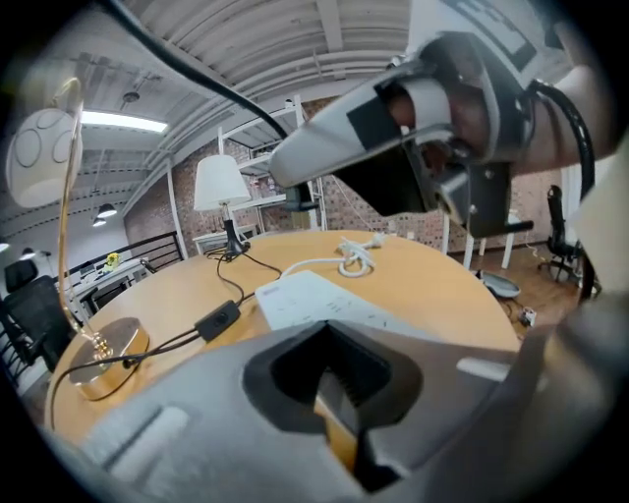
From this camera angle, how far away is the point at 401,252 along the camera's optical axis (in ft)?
1.007

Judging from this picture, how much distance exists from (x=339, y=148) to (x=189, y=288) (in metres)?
0.383

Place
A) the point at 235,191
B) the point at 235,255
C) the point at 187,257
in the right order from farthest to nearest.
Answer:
the point at 187,257, the point at 235,255, the point at 235,191

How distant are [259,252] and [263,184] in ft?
5.267

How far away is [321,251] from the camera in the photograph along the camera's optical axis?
15.70 inches

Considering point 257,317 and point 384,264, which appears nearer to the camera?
point 257,317

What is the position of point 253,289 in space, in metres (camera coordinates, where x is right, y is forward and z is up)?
(-0.114, 0.239, -0.069)

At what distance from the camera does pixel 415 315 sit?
0.131 meters

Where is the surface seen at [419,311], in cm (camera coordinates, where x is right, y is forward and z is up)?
(10.8, 13.5, -6.7)

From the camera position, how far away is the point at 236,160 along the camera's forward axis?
1.702 meters

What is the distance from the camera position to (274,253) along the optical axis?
0.441m

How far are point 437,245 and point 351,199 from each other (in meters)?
1.303

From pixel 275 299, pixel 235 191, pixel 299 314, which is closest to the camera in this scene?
pixel 299 314

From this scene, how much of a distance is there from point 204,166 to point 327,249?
468 mm

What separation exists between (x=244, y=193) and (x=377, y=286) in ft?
1.569

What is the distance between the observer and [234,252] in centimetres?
46.4

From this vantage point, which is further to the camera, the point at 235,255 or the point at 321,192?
the point at 321,192

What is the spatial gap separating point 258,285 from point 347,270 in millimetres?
162

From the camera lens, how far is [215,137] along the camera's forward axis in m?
1.621

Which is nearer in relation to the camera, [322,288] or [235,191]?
[322,288]

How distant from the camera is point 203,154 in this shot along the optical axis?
5.684 ft

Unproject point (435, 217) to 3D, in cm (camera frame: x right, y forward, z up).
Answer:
(147.0, 155.0, 40.4)

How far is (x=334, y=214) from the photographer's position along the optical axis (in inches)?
69.62
